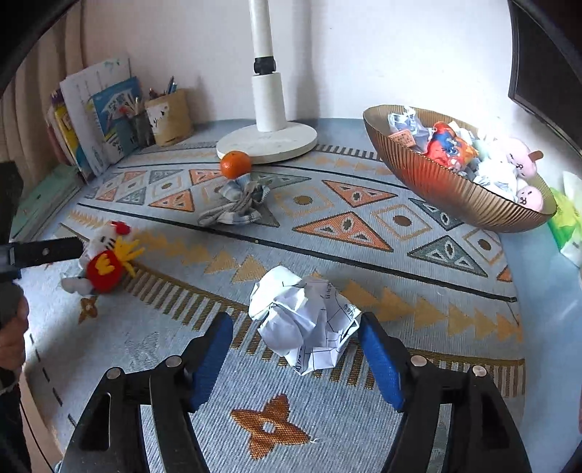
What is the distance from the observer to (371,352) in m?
0.093

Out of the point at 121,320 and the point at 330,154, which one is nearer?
the point at 121,320

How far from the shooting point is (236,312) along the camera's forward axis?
0.149m

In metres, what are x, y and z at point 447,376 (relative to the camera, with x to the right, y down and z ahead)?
(0.060, 0.045, 0.062)

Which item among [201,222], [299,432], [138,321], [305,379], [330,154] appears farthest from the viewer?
[330,154]

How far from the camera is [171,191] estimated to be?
0.266 metres

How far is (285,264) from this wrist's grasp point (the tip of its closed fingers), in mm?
54

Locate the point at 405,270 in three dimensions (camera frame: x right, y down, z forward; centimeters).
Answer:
(8.9, 1.0, 16.0)

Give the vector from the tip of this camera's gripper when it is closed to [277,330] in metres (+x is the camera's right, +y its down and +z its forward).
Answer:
(-0.008, -0.001, -0.023)

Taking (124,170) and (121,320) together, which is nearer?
(121,320)

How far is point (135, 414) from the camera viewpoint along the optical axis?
0.168 ft

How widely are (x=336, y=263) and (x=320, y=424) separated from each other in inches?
4.46

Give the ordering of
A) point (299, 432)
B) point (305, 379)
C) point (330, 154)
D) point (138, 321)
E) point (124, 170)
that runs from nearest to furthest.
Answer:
point (299, 432)
point (305, 379)
point (138, 321)
point (330, 154)
point (124, 170)

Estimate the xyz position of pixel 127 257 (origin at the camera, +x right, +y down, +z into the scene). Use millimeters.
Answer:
(-154, 0, 173)

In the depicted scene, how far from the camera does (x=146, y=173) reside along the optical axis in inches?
12.88

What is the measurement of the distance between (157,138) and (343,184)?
17.19 inches

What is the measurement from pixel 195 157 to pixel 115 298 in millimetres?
267

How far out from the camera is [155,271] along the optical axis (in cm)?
17.7

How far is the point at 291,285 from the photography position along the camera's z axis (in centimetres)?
11.1

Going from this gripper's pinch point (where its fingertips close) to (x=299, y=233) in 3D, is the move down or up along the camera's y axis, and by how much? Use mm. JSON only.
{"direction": "up", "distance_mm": 57}

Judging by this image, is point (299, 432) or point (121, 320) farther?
point (121, 320)

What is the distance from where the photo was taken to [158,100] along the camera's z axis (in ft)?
1.085

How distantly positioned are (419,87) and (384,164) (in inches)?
6.21

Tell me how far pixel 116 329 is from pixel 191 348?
0.122 meters

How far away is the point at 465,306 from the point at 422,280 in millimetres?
44

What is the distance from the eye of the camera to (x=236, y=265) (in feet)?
0.575

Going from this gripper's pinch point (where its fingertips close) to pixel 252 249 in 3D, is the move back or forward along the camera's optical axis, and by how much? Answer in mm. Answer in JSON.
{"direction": "forward", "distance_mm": 55}
